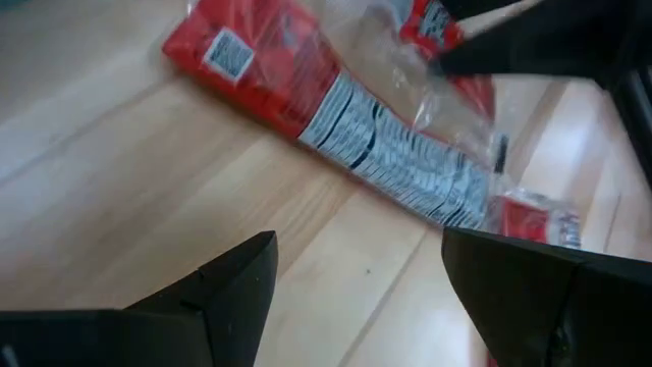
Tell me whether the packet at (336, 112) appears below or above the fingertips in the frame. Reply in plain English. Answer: In the frame, the packet at (336, 112) is above the fingertips.
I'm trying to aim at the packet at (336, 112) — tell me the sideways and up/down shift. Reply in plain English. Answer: Shift 0.3 inches to the left and 1.5 inches up.
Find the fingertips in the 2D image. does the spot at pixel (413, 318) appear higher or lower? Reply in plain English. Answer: In the 2D image, the spot at pixel (413, 318) appears lower than the fingertips.
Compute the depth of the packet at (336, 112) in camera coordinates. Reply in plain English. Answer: The packet at (336, 112) sits about 5.5 inches away.
